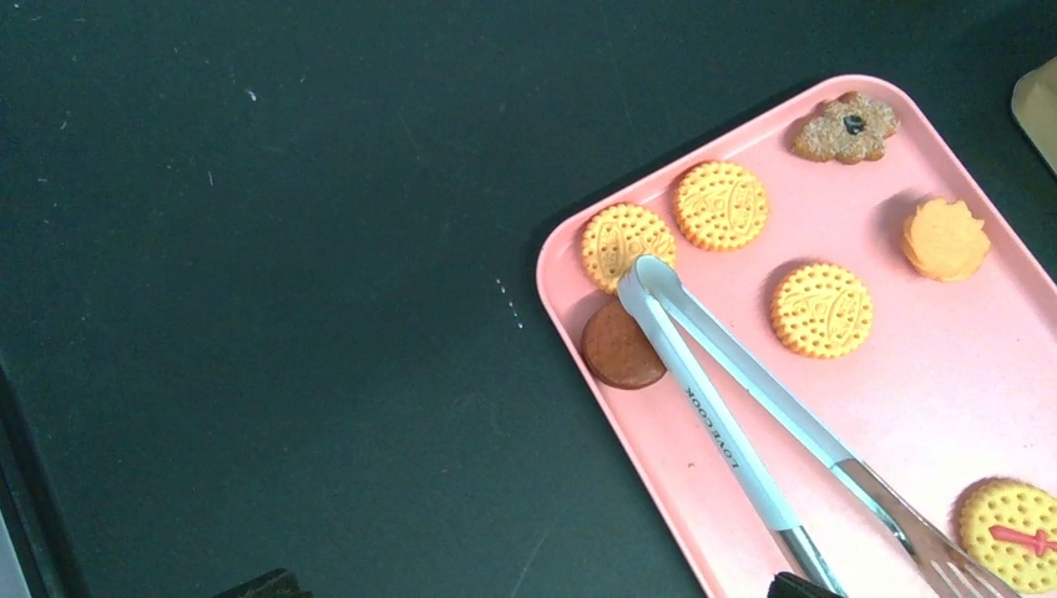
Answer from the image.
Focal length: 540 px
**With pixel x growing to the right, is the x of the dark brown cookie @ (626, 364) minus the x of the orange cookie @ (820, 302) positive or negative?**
negative

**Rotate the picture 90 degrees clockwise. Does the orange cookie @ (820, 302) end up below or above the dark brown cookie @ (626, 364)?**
below

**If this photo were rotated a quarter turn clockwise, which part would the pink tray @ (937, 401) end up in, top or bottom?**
bottom

